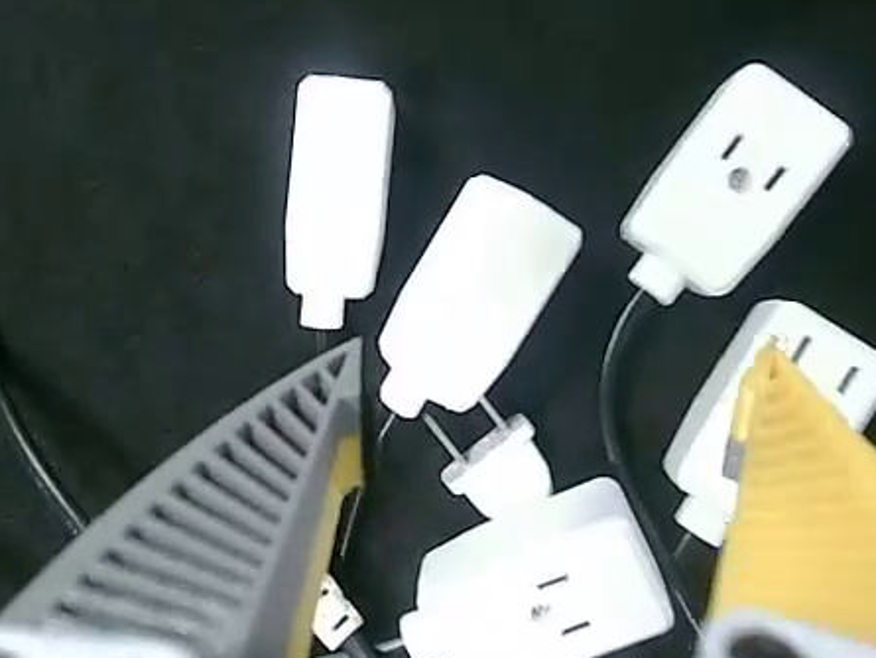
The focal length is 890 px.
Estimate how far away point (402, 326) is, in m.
0.203
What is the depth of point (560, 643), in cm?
18.8
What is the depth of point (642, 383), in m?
0.218
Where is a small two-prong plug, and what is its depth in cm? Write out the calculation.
Position in the image: (489, 456)
Endpoints: (443, 470), (534, 444)
Size in the image = √((534 − 443)² + (470 − 444)²) = 95 px
Actual size ≈ 2.2 cm
Depth = focal length × actual size / size in the image = 890 × 2.2 / 95 = 20.6 cm
